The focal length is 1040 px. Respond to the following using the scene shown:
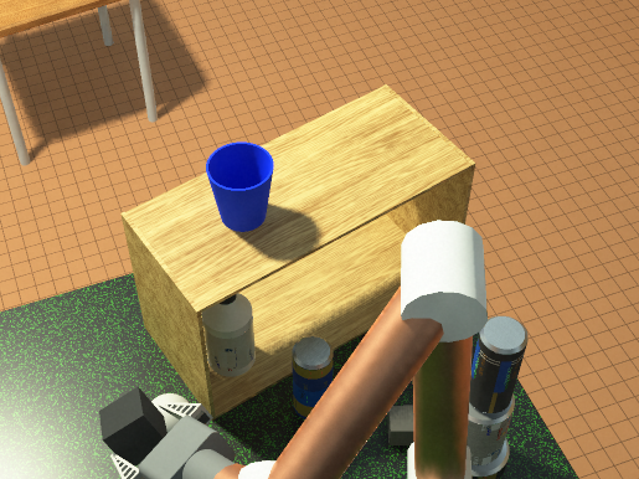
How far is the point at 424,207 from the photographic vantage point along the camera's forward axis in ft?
5.049

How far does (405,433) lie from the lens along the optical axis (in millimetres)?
1369

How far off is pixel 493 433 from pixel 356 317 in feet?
1.047

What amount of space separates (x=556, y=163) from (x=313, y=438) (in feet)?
6.677

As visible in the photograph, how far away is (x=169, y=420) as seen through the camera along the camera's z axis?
1.344 meters

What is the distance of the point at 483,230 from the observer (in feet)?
8.749

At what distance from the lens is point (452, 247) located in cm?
90.6

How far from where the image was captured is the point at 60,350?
148.6cm

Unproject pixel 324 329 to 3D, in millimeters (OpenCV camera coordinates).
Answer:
(7, 131, 1508)

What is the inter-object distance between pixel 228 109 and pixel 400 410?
67.77 inches

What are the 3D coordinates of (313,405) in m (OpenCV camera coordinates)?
(-0.008, 0.221, 1.380)

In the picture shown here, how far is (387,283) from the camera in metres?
1.564

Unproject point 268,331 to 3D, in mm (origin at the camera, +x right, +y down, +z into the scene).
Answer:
(-74, 134, 1505)

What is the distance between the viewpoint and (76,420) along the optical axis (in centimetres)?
141.1

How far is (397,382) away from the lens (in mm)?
916

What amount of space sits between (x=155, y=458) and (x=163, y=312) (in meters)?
0.331

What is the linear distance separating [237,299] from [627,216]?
1600 millimetres
